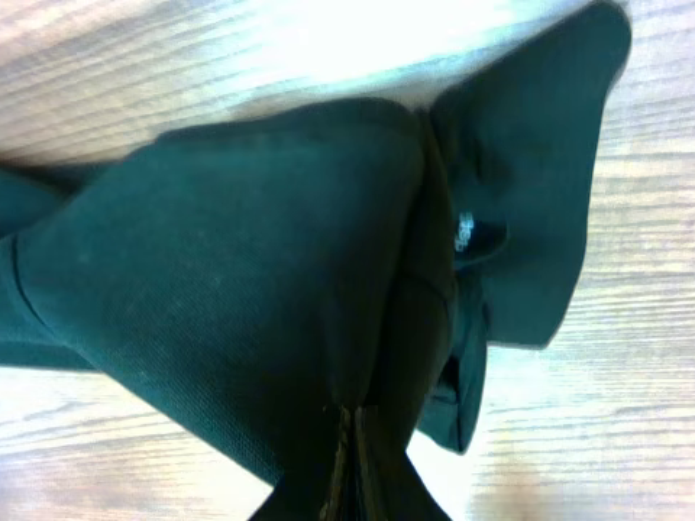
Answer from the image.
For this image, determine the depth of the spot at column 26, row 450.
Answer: 413 mm
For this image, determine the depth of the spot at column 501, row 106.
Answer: 231 mm
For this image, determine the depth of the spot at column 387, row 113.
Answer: 239 mm
